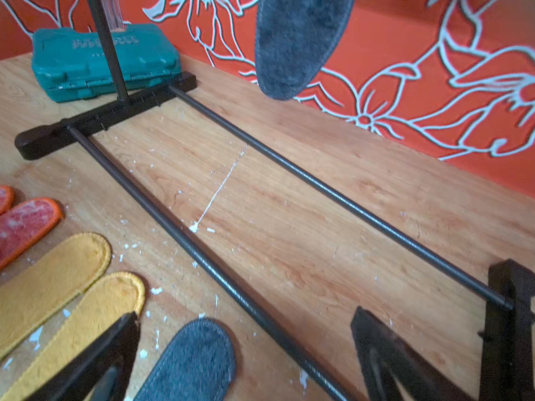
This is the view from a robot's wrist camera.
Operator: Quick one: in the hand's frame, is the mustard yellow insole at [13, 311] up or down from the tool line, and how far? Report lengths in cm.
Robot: down 8.9 centimetres
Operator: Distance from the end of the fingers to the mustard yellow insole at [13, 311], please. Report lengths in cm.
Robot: ~23.9 centimetres
